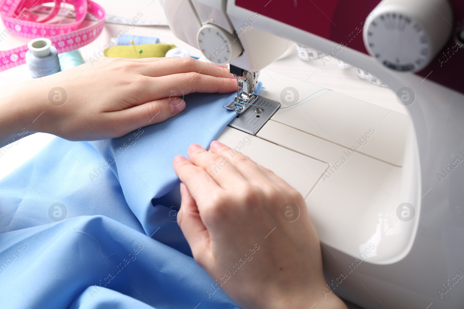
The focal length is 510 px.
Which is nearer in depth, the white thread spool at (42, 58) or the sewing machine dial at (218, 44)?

sewing machine dial

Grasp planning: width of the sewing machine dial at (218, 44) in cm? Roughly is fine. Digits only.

3

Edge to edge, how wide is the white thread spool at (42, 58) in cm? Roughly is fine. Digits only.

3

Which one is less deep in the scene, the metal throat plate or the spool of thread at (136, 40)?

metal throat plate

